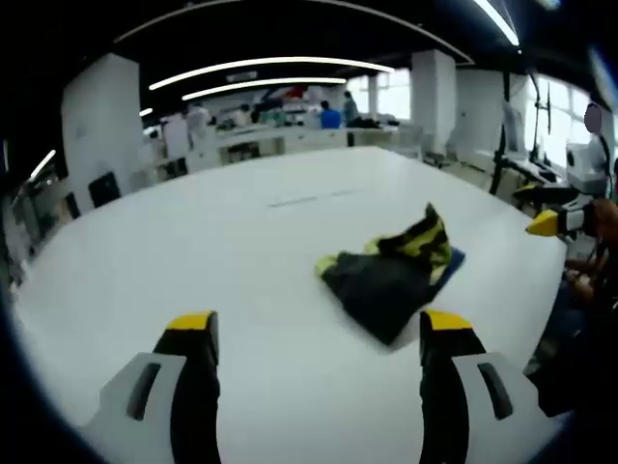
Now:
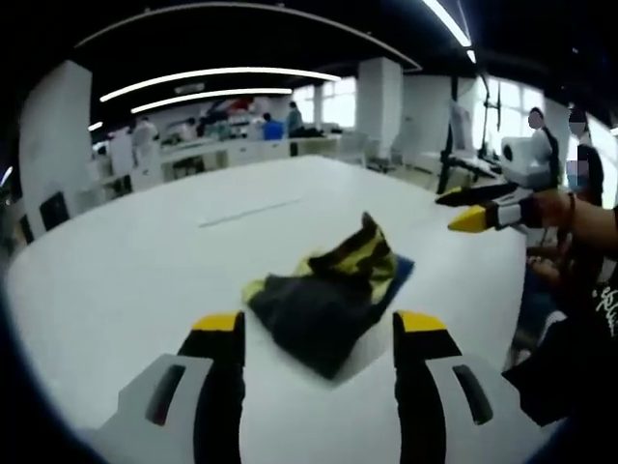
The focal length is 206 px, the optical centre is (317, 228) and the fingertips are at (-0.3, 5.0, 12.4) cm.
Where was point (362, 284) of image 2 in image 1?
[424, 264]
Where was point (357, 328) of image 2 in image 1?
[414, 304]
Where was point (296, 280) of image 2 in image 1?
[366, 258]
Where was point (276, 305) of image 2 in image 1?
[348, 279]
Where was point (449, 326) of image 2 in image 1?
[476, 324]
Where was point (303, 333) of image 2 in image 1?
[368, 305]
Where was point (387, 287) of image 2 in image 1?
[442, 272]
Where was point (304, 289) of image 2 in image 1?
[374, 266]
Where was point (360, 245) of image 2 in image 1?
[424, 231]
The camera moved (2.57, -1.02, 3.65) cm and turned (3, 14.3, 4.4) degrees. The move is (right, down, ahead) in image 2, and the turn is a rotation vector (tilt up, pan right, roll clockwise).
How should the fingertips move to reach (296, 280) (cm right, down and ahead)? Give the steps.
Same point in image 1: (366, 258)
Lens distortion: too large to triangulate
Estimated depth ≈ 24.2 cm
Right of the camera ≈ -2.4 cm
Down from the camera ≈ 6.3 cm
From the fingertips = (right, down, depth) − fingertips = (-2.4, 6.3, 24.2) − (-0.3, 5.0, 12.4) = (-2.1, 1.3, 11.8) cm
Between the fingers? no
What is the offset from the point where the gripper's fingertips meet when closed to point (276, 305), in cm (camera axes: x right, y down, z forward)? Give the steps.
Same point in image 1: (348, 279)
Lens distortion: too large to triangulate
Estimated depth ≈ 21.1 cm
Right of the camera ≈ -4.4 cm
Down from the camera ≈ 8.5 cm
From the fingertips = (right, down, depth) − fingertips = (-4.4, 8.5, 21.1) − (-0.3, 5.0, 12.4) = (-4.1, 3.5, 8.7) cm
Between the fingers? no
